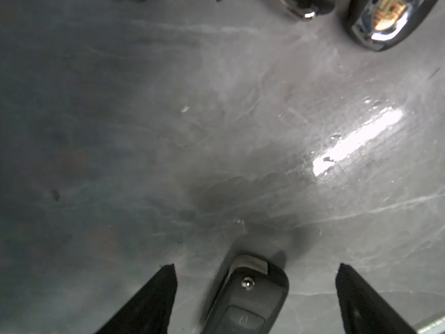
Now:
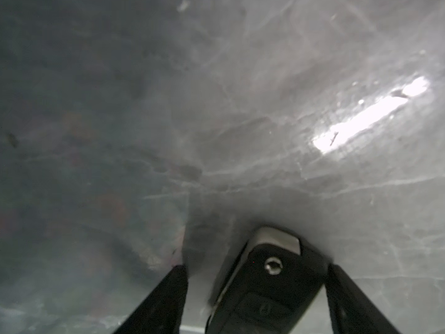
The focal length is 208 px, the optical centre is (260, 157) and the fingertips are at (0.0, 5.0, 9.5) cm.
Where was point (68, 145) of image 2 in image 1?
[97, 198]
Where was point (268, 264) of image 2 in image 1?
[244, 283]
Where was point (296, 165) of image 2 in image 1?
[264, 208]
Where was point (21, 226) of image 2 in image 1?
[51, 261]
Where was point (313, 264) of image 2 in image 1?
[278, 282]
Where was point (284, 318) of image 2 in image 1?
[258, 327]
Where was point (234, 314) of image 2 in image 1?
[220, 326]
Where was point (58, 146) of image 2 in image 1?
[89, 198]
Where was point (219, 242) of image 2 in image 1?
[208, 268]
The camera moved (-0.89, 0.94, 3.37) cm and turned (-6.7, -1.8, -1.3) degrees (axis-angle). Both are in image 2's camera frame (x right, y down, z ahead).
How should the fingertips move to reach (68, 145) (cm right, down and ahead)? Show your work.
In image 1: (97, 198)
Lens distortion: small
Without the rotation = (97, 198) rotated by (6.7, 1.8, 1.3) degrees = (109, 169)
Parallax in x = 109 - 68 = 41 px
Pixels from centre = 109 - 260 = -151 px
Depth = (focal length * move right - pixels from centre * move ahead) / parallax = (208 * (-0.89) - (-151) * 3.37) / 41 = (-185.12 - (-508.87)) / 41 = 323.75 / 41 = 7.9 cm
Right of the camera = (x - centre x) * depth / focal length = (68 - 260) * 7.9 / 208 = -7.3 cm
Down from the camera = (y - centre y) * depth / focal length = (145 - 157) * 7.9 / 208 = -0.5 cm
Offset = (right, down, depth) - fingertips = (-7.3, -0.5, 7.9) - (0.0, 5.0, 9.5) = (-7.3, -5.5, -1.6) cm
Is that point where the fingertips would close? no
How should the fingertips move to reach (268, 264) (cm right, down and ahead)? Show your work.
In image 1: (244, 283)
Lens distortion: small
Without the rotation = (244, 283) rotated by (6.7, 1.8, 1.3) degrees = (249, 251)
Parallax in x = 249 - 268 = -19 px
Pixels from centre = 249 - 260 = -11 px
Depth = (focal length * move right - pixels from centre * move ahead) / parallax = (208 * (-0.89) - (-11) * 3.37) / (-19) = (-185.12 - (-37.07)) / (-19) = -148.05 / (-19) = 7.8 cm
Right of the camera ~ 0.3 cm
Down from the camera ~ 3.8 cm
Offset = (right, down, depth) - fingertips = (0.3, 3.8, 7.8) - (0.0, 5.0, 9.5) = (0.3, -1.2, -1.7) cm
Is that point where the fingertips would close? no
